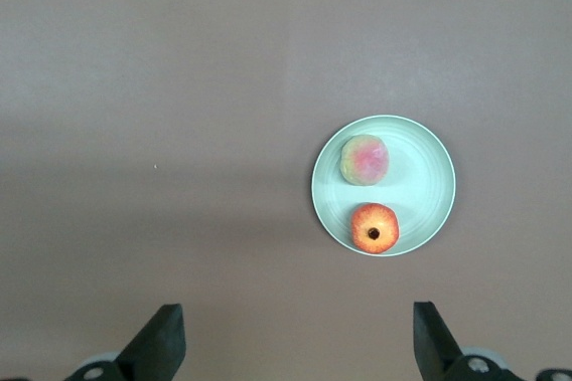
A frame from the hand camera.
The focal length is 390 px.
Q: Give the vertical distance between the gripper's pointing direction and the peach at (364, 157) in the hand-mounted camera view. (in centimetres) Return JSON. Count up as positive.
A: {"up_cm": 3.0}
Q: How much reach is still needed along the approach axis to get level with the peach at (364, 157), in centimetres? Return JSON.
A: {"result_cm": 39.6}
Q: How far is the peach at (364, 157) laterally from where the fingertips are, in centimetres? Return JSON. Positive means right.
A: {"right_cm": 7.1}
